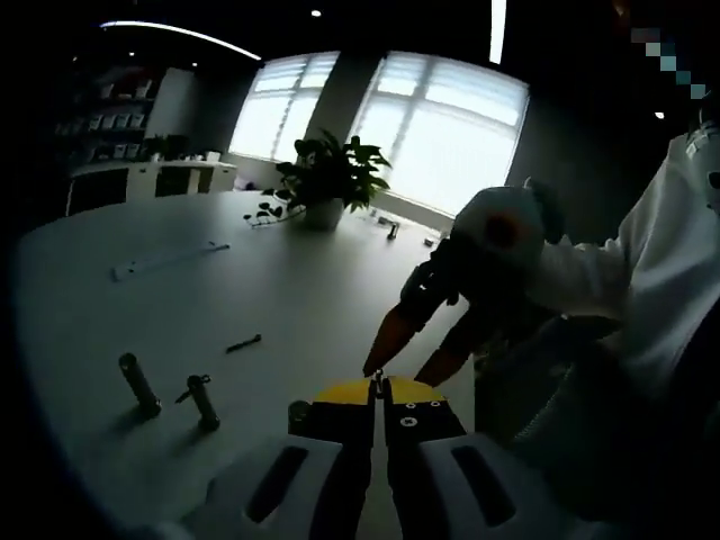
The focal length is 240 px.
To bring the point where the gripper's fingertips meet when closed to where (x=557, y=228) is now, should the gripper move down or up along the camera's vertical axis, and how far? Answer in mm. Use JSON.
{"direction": "up", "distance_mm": 94}

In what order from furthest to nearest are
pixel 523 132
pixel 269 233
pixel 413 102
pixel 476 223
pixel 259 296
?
pixel 413 102 > pixel 523 132 > pixel 269 233 > pixel 259 296 > pixel 476 223

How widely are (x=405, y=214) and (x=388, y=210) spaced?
0.614ft

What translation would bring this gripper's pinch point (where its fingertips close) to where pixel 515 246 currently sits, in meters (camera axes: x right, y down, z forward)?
(0.095, -0.078, 0.030)

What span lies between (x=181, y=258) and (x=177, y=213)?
361mm

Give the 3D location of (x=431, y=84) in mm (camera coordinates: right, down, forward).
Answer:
(628, -2121, 1977)

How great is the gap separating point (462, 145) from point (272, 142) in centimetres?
262.1

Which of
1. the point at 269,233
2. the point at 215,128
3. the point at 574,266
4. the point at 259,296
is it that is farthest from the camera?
the point at 215,128

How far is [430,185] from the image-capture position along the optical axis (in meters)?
2.31

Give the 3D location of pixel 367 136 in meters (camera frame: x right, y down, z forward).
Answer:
(-0.089, -1.579, 2.394)

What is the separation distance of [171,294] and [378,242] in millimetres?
755

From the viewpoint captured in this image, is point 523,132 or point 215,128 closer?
point 523,132

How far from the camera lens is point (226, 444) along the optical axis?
138mm

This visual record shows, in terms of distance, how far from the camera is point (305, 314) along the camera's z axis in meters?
0.36

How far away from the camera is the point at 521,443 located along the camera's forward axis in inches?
7.42

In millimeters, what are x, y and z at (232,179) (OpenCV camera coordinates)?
(-1944, -1300, 2629)

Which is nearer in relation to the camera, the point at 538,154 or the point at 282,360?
the point at 282,360

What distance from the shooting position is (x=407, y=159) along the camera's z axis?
2.32m

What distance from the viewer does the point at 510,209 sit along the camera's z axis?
138 mm

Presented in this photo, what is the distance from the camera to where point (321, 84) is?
2431 mm

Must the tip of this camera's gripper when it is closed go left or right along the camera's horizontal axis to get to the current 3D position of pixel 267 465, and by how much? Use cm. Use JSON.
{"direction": "left", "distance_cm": 3.3}

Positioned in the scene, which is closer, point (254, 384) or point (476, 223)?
point (476, 223)

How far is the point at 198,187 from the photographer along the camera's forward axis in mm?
2496

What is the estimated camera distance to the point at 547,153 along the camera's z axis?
5.656 ft

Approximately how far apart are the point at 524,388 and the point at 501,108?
271.4cm

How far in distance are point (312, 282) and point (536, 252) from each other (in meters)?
0.40

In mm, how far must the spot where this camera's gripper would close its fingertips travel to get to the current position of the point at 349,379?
173
